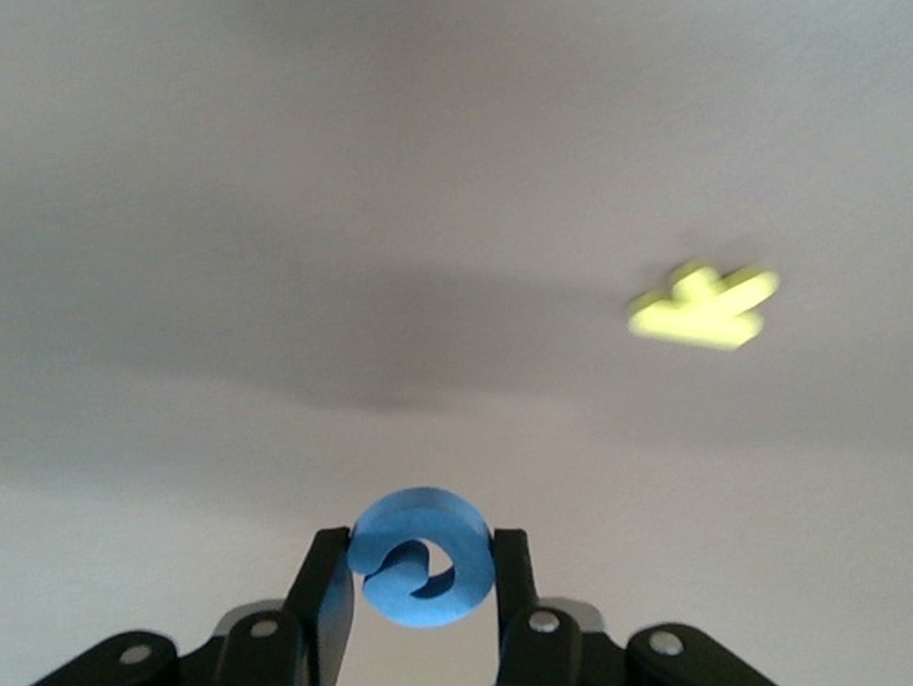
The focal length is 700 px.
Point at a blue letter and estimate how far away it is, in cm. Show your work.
Location: (419, 556)
Endpoints: (363, 587), (485, 526)
Size in the image = √((485 − 363)² + (587 − 526)²) = 136 px
Actual size ≈ 2.9 cm
Depth = focal length × actual size / size in the image = 700 × 2.9 / 136 = 14.9 cm
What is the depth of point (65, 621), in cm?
32.8
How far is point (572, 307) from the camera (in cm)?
21.3
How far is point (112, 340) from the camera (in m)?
0.24
